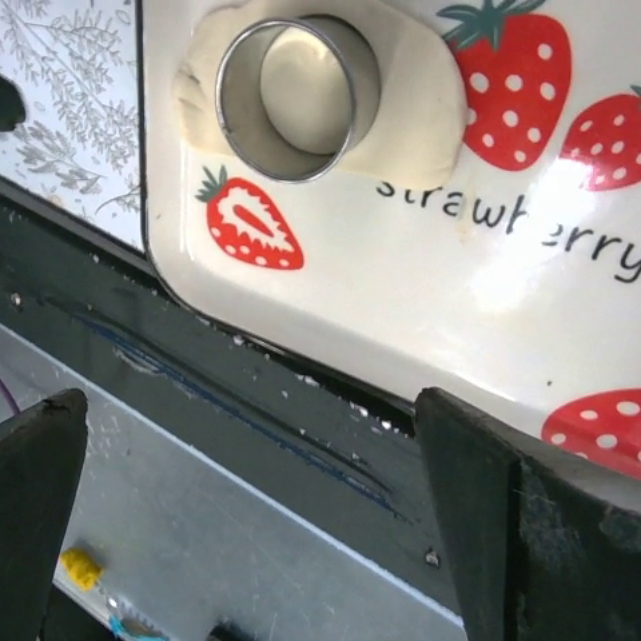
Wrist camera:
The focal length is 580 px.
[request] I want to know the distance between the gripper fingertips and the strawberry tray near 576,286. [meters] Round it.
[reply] 0.16 metres.
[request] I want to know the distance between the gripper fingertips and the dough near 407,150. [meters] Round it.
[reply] 0.14 metres.
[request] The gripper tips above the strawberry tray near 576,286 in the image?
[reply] No.
